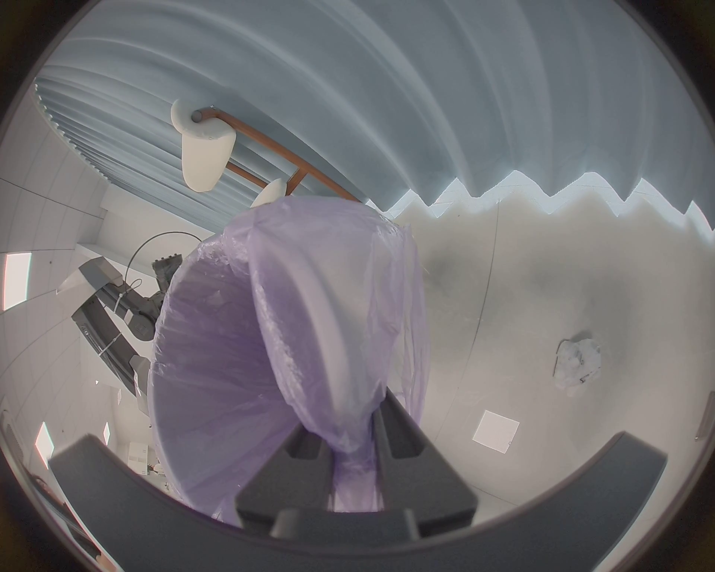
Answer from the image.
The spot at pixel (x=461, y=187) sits 54.1 centimeters from the camera.
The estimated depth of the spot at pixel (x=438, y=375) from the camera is 43.8 centimeters.
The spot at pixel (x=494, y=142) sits 33.2 centimeters from the camera.
